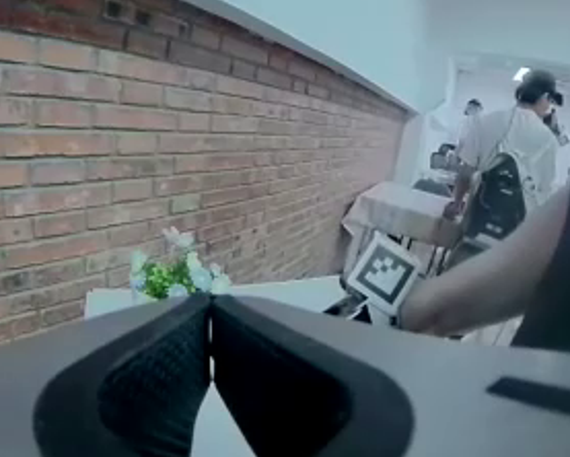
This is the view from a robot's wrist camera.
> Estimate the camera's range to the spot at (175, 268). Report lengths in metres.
Around 0.551 m
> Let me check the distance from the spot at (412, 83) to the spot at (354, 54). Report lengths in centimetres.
Around 149.8 cm
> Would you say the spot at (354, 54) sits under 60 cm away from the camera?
No
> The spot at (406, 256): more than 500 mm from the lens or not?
No
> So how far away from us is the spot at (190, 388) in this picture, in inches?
Around 4.1 in
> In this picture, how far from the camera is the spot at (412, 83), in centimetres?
Around 242.4 cm
